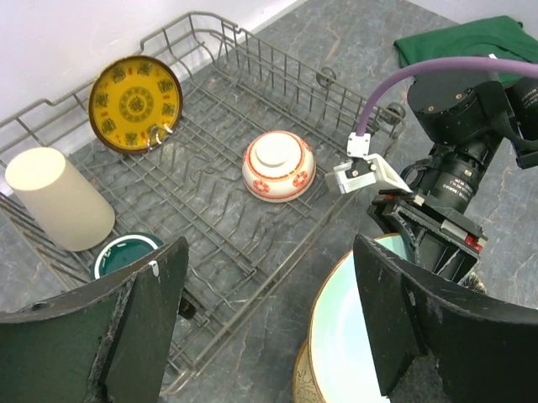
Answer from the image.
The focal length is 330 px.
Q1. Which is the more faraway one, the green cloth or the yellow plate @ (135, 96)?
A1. green cloth

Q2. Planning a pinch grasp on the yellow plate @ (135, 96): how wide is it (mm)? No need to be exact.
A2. 149

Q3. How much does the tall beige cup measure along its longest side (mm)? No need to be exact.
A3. 144

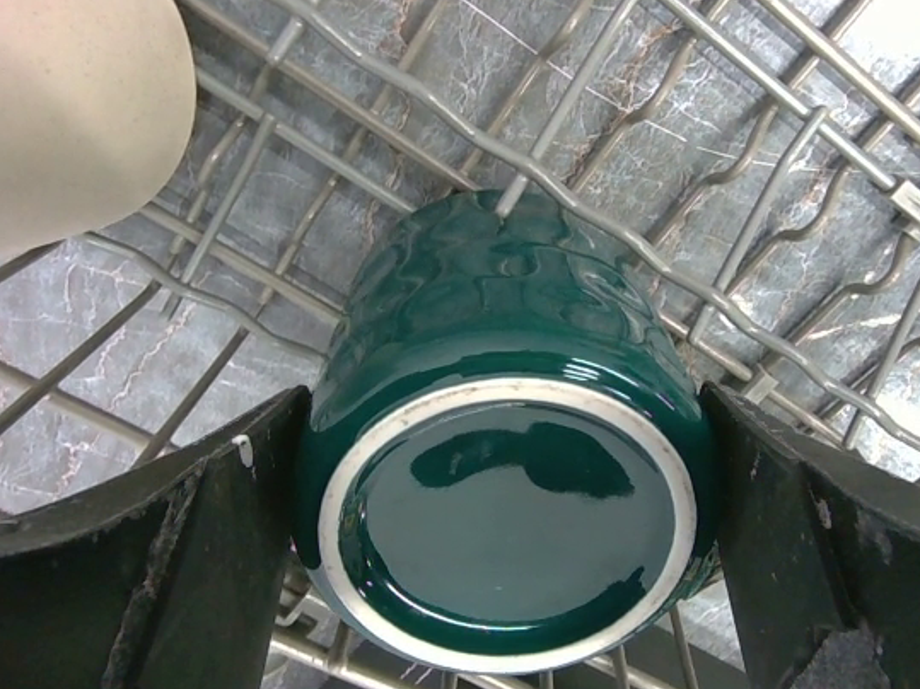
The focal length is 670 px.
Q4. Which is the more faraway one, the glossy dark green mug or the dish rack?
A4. dish rack

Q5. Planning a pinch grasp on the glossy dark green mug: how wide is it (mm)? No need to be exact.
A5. 70

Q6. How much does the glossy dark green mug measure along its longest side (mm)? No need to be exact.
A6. 99

